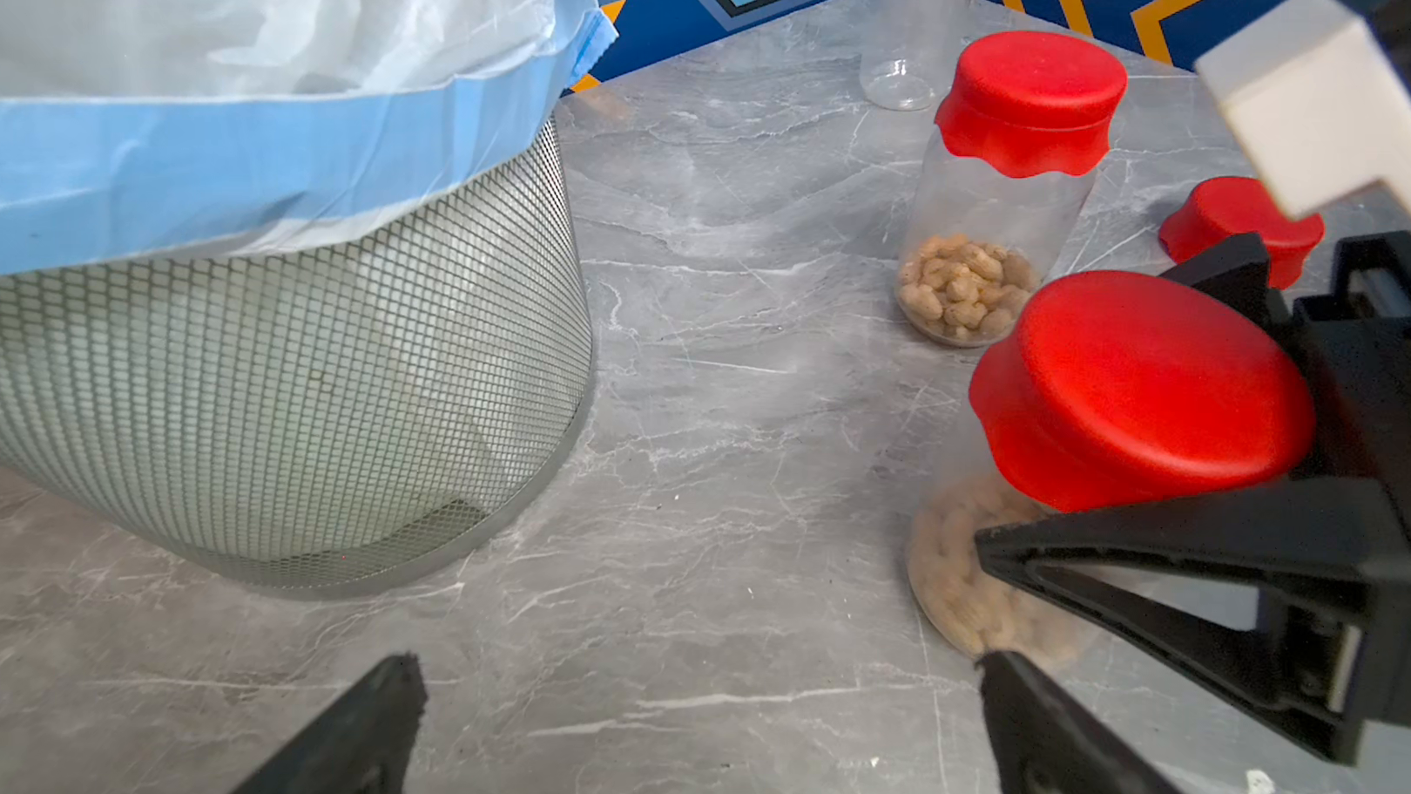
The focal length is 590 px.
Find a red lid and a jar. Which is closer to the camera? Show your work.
Red lid: pixel (1133, 397), depth ≈ 14.3 cm
Jar: pixel (1016, 150), depth ≈ 24.3 cm
Comparison: 14.3 < 24.3
Closer: red lid
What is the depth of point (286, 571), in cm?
23.5
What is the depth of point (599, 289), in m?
0.366
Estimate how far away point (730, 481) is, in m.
0.279
